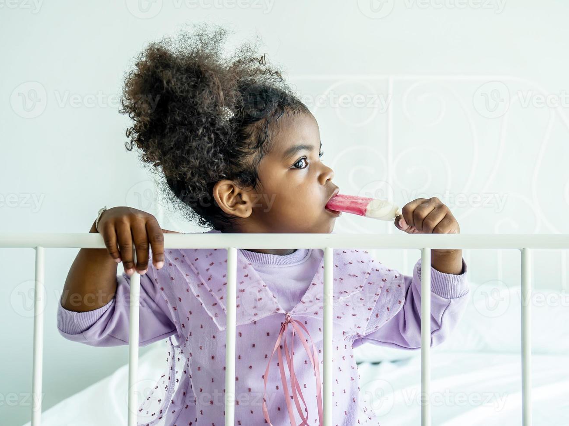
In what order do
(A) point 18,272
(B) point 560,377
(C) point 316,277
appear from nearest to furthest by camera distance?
(C) point 316,277 < (B) point 560,377 < (A) point 18,272

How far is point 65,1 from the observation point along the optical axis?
1.82 metres

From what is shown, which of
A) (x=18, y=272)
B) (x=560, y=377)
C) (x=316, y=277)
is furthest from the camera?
(x=18, y=272)

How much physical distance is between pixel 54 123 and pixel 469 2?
154 cm

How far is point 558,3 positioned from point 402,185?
0.88 metres

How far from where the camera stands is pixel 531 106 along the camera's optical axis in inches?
73.6

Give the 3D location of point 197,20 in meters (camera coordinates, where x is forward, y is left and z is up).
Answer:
(1.85, 0.31, 0.69)

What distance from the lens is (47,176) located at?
1.81 m

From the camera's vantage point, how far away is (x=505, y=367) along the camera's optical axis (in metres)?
1.42

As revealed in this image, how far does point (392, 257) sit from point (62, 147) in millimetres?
1260

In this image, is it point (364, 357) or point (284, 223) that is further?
point (364, 357)

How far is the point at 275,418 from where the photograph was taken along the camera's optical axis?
72 cm

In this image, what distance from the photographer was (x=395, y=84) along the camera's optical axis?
1.88m

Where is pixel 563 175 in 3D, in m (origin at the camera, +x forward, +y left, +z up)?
(1.88, -1.03, 0.14)

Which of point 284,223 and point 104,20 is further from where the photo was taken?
point 104,20

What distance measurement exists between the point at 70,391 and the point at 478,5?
201 centimetres

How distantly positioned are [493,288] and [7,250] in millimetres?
1668

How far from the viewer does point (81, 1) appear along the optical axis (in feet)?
6.01

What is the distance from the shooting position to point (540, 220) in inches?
74.4

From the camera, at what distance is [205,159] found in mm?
763

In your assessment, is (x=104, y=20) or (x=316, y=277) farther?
(x=104, y=20)

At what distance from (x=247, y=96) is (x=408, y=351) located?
3.66 feet

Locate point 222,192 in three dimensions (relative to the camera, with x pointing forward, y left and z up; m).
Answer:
(0.80, 0.10, 0.03)
